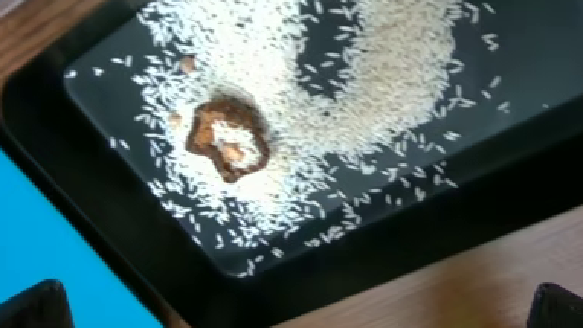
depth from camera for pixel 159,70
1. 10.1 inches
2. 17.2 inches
1.

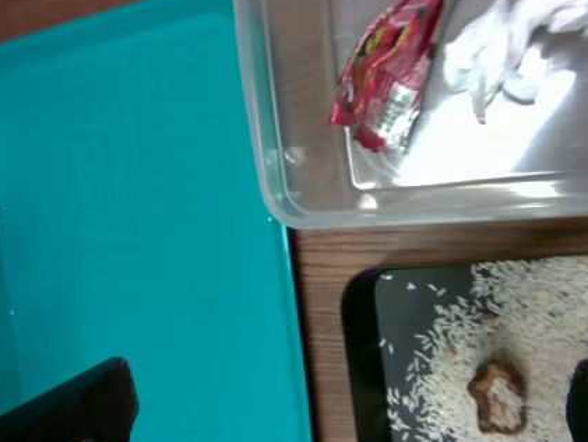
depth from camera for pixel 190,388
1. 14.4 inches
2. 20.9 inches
1.

